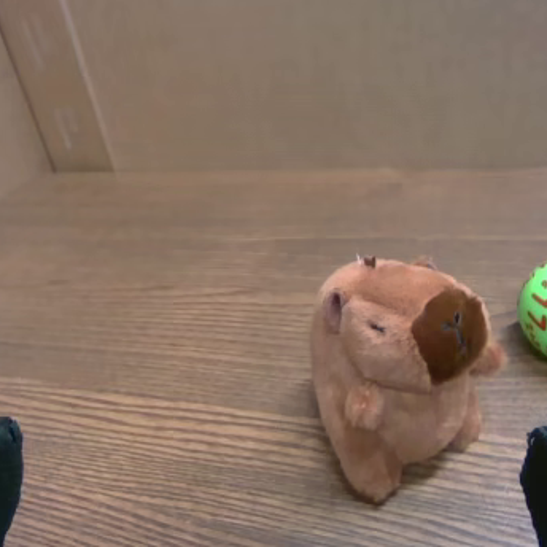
How wide does the hand have to open to take the capybara?
Answer:
8.9 centimetres
Camera distance of the capybara?
Answer:
21.5 centimetres
